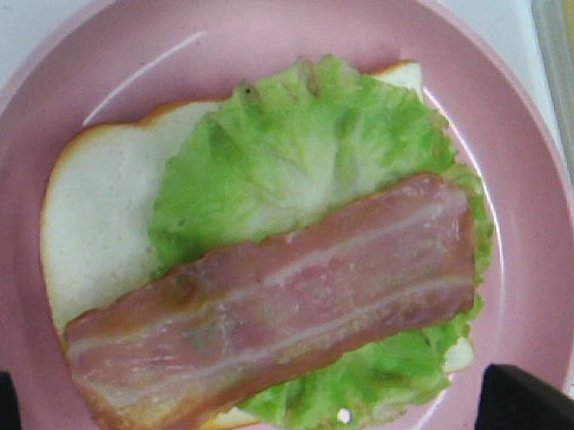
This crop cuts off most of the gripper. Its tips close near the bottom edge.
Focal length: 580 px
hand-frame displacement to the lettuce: 23mm to the right, 43mm up, 82mm forward
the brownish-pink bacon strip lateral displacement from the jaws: 2mm to the left
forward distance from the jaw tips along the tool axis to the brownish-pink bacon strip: 49mm
